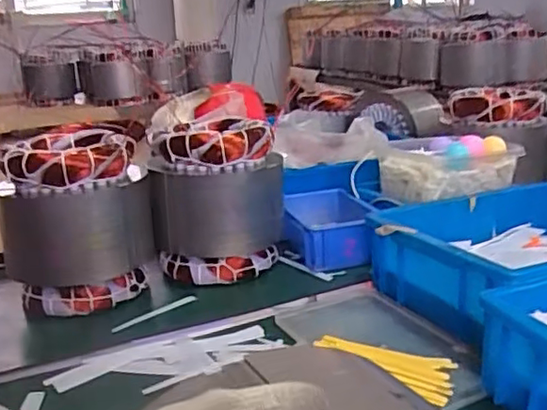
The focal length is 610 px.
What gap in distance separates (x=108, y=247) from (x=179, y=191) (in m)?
0.097

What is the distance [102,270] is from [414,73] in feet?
4.848

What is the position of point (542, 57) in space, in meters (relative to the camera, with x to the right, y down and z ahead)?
(0.715, -0.395, 1.661)

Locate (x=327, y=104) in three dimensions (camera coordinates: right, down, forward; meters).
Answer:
(0.102, -0.195, 1.181)

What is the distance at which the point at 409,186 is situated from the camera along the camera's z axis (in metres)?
0.736

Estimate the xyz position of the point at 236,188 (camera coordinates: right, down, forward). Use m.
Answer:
(-0.040, -0.017, 0.645)

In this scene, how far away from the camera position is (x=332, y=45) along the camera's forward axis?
2.159 m

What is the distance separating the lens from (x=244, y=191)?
25.61 inches

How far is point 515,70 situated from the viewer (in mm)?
1649

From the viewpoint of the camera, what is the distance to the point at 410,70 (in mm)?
1861

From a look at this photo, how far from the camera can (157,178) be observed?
63.0 cm

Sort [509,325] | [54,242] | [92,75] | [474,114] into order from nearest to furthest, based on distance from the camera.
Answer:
[509,325]
[54,242]
[474,114]
[92,75]

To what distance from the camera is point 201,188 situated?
25.04 inches

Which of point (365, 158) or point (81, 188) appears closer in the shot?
point (81, 188)

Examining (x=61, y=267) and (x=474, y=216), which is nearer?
(x=61, y=267)

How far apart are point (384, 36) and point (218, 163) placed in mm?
1405

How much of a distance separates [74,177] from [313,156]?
323 millimetres

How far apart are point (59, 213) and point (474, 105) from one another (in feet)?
2.006

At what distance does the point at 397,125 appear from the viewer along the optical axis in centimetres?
108.9

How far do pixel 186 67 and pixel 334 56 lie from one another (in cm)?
52.8

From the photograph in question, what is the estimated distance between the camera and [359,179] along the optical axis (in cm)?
80.7

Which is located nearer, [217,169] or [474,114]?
[217,169]

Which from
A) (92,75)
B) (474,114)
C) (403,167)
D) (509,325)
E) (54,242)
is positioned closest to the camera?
(509,325)
